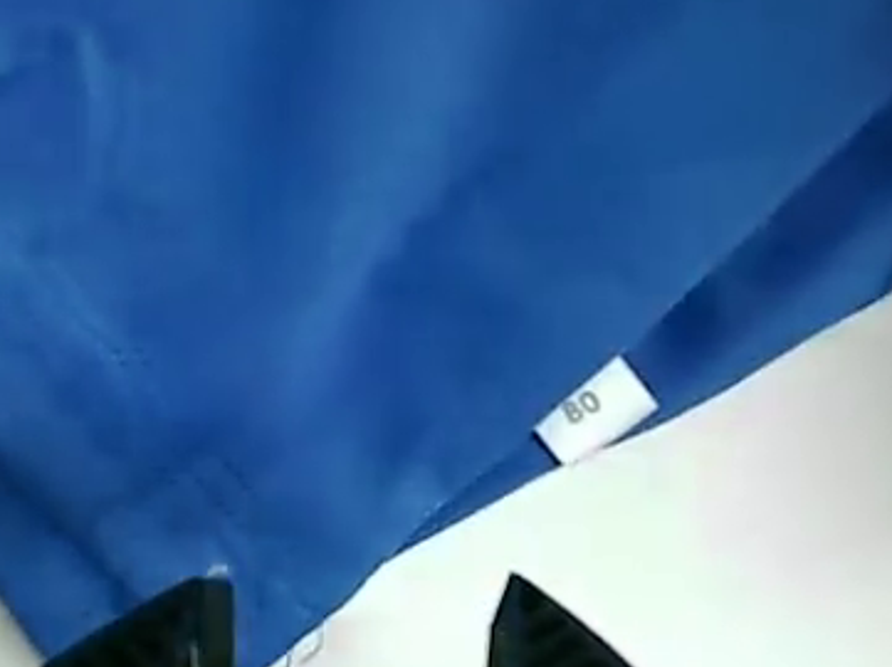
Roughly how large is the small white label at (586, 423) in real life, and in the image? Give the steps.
Physical size ≈ 1.6 cm
Edges: (551, 454), (638, 381)
Size in pixels = √((638 − 551)² + (454 − 381)²) = 114 px
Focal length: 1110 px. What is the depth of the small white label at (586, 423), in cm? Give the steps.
Depth = focal length × physical size ÷ size in pixels = 1110 × 1.6 ÷ 114 = 15.6 cm
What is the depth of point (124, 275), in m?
0.146
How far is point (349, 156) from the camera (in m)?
0.141
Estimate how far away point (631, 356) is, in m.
0.154
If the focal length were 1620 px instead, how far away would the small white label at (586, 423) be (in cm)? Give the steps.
Depth = focal length × physical size ÷ size in pixels = 1620 × 1.6 ÷ 114 = 22.7 cm
